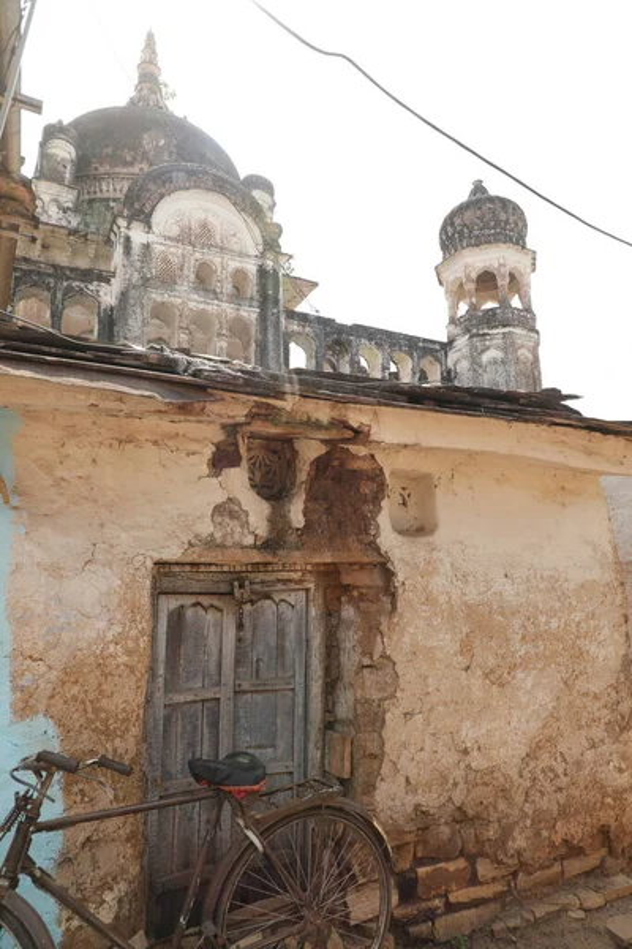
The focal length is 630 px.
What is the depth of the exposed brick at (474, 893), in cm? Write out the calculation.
Edge pixels: (447, 900), (508, 887)
True span ≈ 35.5 cm
Span in the image = √((508 − 447)² + (900 − 887)²) = 62 px
Distance = focal length × true span ÷ span in the image = 630 × 35.5 ÷ 62 = 360.7 cm
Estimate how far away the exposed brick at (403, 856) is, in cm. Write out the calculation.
Edge pixels: (403, 843), (403, 872)
True span ≈ 15.5 cm
Span in the image = 872 − 843 = 29 px
Distance = focal length × true span ÷ span in the image = 630 × 15.5 ÷ 29 = 336.7 cm
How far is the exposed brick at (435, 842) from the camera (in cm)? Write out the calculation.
Edge pixels: (416, 842), (461, 842)
True span ≈ 25.7 cm
Span in the image = 461 − 416 = 45 px
Distance = focal length × true span ÷ span in the image = 630 × 25.7 ÷ 45 = 359.8 cm
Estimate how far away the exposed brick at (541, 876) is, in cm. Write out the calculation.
Edge pixels: (516, 885), (562, 870)
True span ≈ 29.3 cm
Span in the image = √((562 − 516)² + (885 − 870)²) = 48 px
Distance = focal length × true span ÷ span in the image = 630 × 29.3 ÷ 48 = 384.6 cm
